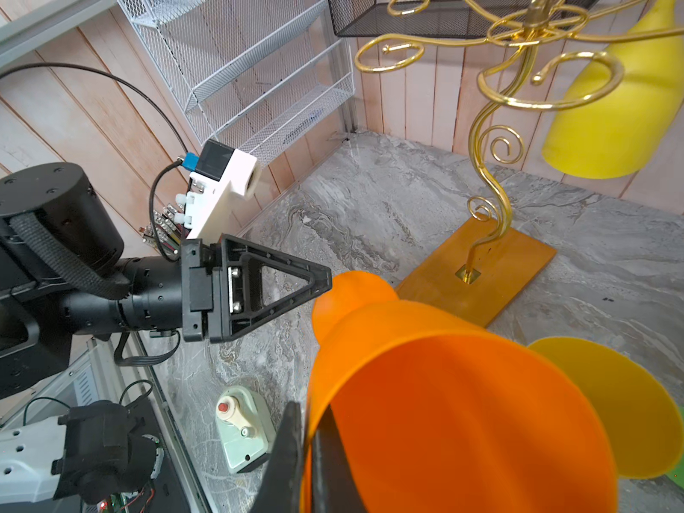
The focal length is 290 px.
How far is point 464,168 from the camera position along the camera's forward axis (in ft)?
2.043

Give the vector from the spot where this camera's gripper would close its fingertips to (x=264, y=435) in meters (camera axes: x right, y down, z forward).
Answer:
(-0.083, 0.156, 0.250)

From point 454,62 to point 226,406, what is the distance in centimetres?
66.7

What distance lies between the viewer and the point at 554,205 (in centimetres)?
52.7

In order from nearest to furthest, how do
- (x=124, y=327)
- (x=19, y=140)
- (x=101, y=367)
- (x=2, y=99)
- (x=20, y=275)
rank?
(x=20, y=275) < (x=124, y=327) < (x=2, y=99) < (x=19, y=140) < (x=101, y=367)

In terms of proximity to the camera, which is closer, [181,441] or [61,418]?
[61,418]

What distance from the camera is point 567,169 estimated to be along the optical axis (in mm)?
323

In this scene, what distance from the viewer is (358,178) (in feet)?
2.206

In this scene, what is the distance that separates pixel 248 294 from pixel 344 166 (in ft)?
1.872

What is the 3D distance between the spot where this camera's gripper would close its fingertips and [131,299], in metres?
0.168

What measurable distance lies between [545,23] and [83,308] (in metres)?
0.370

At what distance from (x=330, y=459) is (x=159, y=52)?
56.6 cm

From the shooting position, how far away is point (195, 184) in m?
0.230

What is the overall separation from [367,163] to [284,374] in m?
0.481

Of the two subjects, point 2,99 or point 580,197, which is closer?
point 2,99

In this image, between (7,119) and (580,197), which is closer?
(7,119)

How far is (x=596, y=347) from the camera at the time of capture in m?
0.247

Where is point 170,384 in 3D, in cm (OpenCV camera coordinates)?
(-30.1, 20.8, 46.5)

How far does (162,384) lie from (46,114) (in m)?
0.441

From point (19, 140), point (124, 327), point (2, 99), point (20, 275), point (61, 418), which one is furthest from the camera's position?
point (19, 140)

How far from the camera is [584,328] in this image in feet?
1.342

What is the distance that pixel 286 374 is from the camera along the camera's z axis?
443 mm

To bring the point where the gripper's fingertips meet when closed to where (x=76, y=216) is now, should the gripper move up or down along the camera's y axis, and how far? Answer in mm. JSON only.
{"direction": "up", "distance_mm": 72}

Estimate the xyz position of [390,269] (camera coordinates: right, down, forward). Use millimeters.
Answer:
(79, 21, 517)

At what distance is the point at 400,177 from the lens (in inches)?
25.45

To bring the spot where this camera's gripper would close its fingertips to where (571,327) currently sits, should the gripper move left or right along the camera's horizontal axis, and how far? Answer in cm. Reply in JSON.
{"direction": "right", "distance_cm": 30.1}

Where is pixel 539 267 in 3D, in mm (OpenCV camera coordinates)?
(271, 14, 446)
